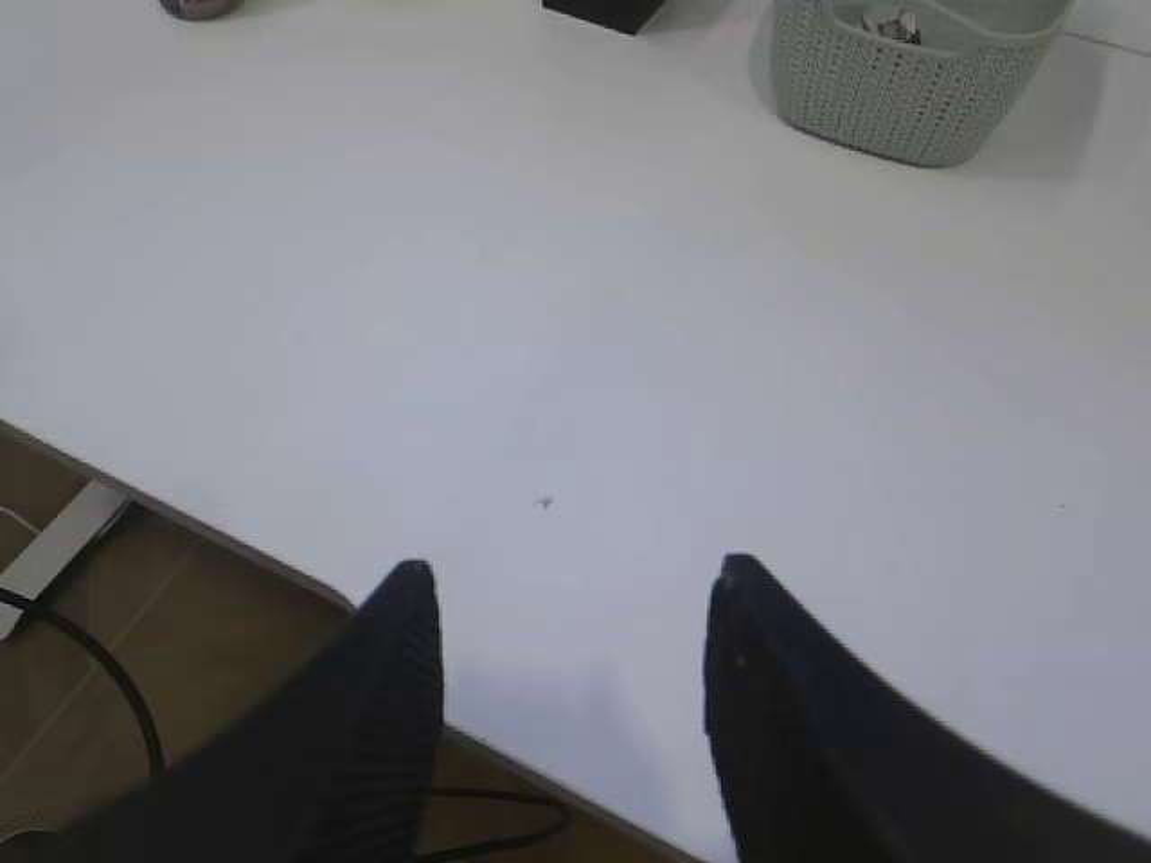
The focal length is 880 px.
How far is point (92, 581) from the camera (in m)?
1.15
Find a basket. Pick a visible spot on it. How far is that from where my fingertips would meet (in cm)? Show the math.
Where the fingertips would meet: at (570, 582), depth ≈ 12.1 cm
Basket: at (865, 90), depth ≈ 49.0 cm
Forward = object depth - fingertip depth = 49.0 - 12.1 = 36.9 cm
Right of the fingertips ≈ 15.9 cm
Down from the fingertips ≈ -19.4 cm
Straight-line distance = √(forward² + right² + down²) = √(36.9² + 15.9² + (-19.4)²) = 44.6 cm
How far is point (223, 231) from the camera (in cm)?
47.0
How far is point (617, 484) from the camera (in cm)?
38.1
